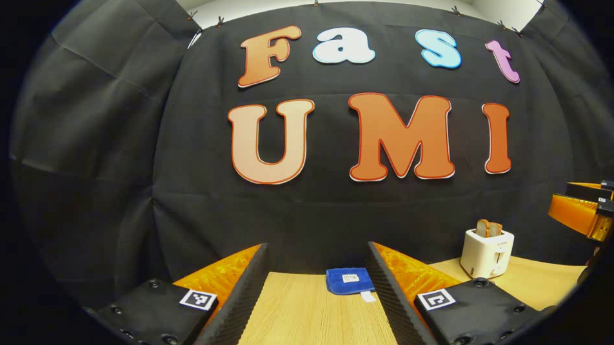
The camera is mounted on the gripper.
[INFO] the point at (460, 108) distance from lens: 53.3 centimetres
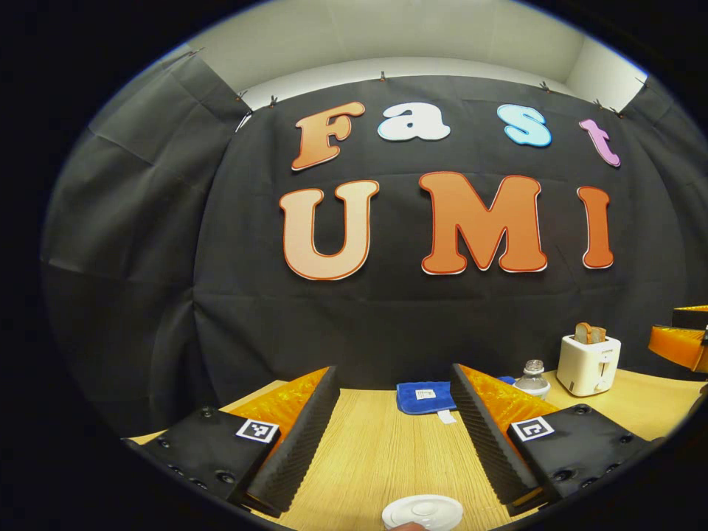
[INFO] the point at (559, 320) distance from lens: 44.3 centimetres
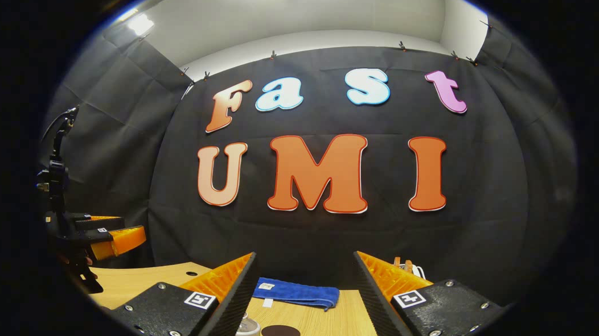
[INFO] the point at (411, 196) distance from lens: 53.7 centimetres
